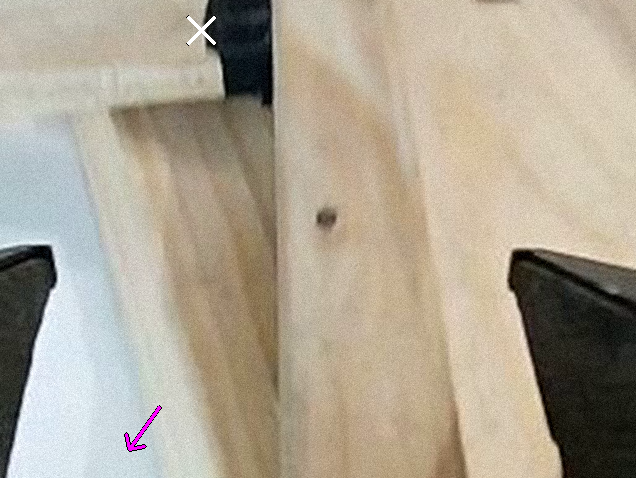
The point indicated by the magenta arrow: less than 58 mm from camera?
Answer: no
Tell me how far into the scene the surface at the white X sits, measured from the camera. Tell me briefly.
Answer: About 149 mm.
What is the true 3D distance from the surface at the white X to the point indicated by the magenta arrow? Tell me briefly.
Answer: Around 82 mm, point to point.
